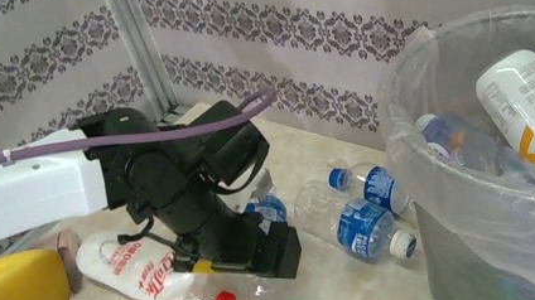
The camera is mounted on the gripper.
To drag the blue-capped bottle at (358,226) away from the white-labelled bottle at (526,100), should I pull it leftward in the picture?
Options: no | yes
yes
With only leftward moves allowed in the camera's view, which of the white-labelled bottle at (526,100) or the blue-capped bottle at (358,226) should be moved to close the gap between them?
Options: the blue-capped bottle | the white-labelled bottle
the white-labelled bottle
